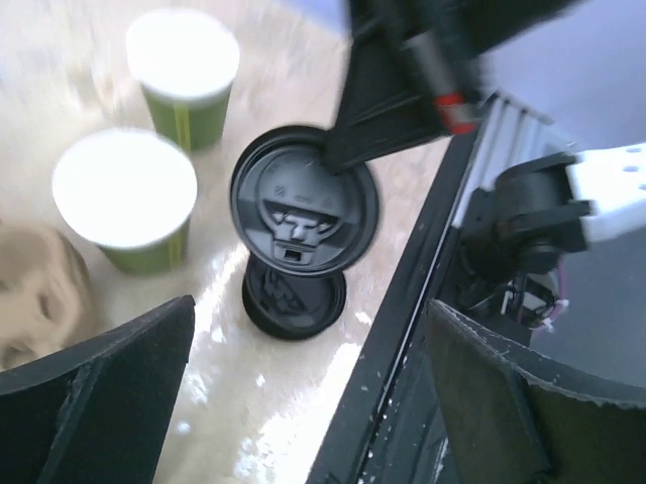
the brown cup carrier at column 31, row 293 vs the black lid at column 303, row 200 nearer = black lid
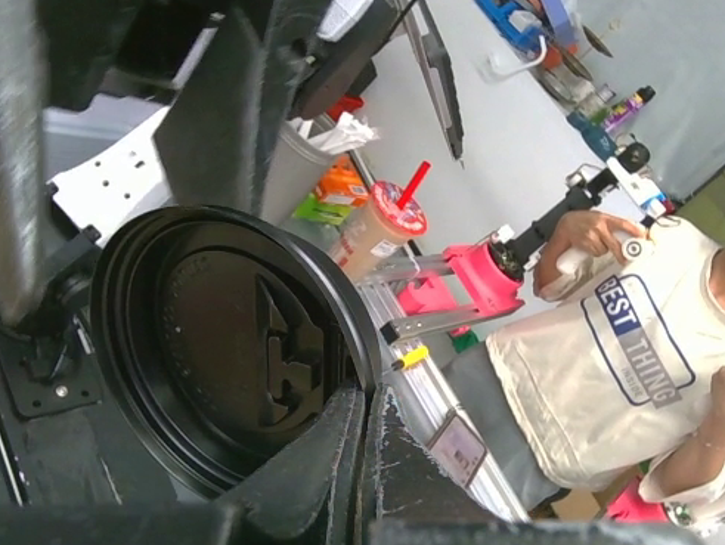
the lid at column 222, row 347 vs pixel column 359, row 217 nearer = lid at column 222, row 347
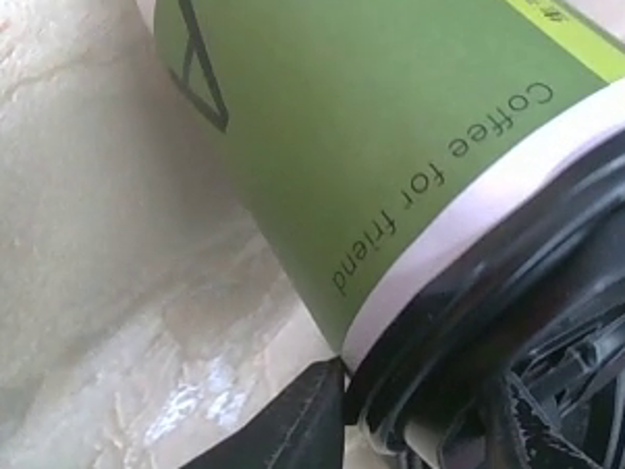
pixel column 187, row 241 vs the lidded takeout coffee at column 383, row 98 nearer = lidded takeout coffee at column 383, row 98
